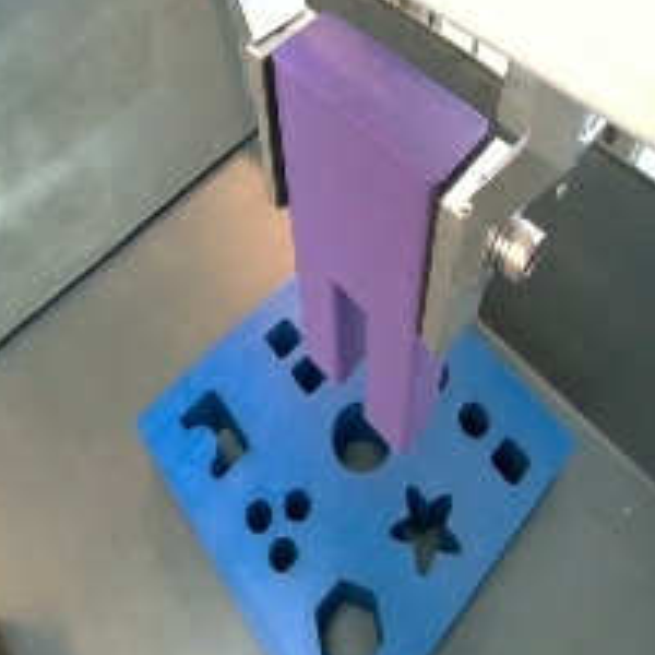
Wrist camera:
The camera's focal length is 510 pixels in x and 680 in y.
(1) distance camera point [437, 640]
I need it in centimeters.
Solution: About 30.3 centimeters.
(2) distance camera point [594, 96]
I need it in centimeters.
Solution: Depth: 6.8 centimeters.
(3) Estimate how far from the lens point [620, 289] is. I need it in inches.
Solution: 13.9 inches, roughly.
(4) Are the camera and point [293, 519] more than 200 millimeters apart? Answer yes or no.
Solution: Yes.
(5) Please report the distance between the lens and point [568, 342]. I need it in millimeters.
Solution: It's roughly 402 millimeters from the lens.
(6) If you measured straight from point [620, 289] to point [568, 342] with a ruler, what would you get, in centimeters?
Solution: They're about 5.8 centimeters apart.
